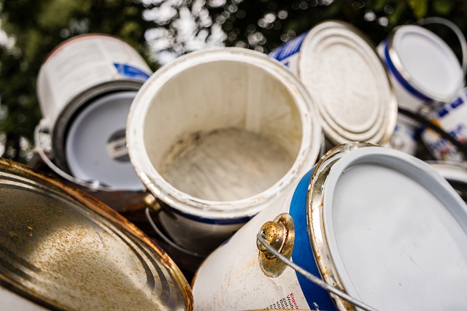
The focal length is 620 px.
- Depth to the spot at (382, 255), please. Measure in centimeters. Roughly is fine. Number only.
= 45
- Find the distance between the round lid at (348, 84) and the camera. Measure in centimeters. Roughly is fine. Number only.
= 66
- Of the two, the spot at (230, 222) and the spot at (254, 135), which one is farther back?
= spot at (254, 135)
- Estimate the camera's range to the spot at (362, 55). Measure in centimeters. Roughly is fine. Number only.
= 69
